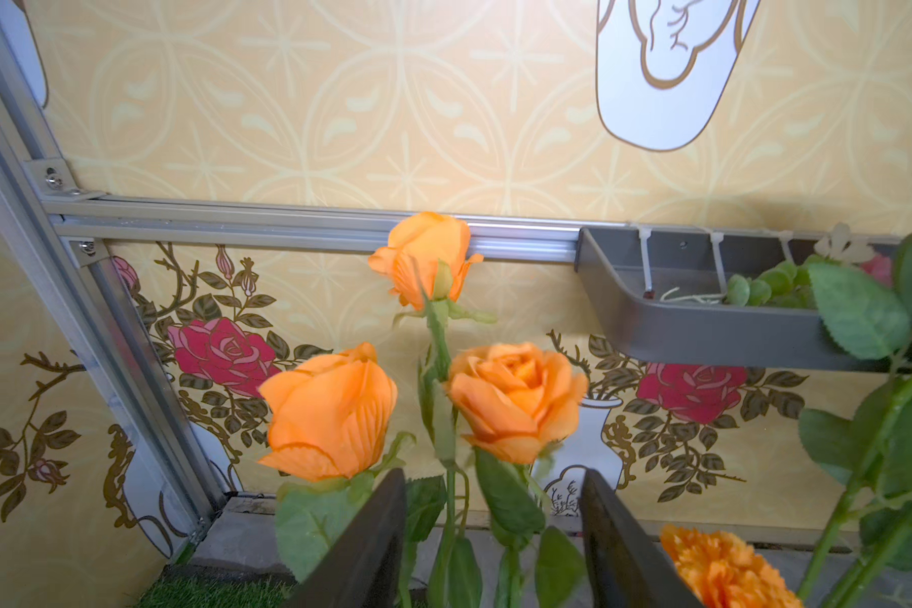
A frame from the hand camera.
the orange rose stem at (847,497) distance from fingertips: 0.215m.
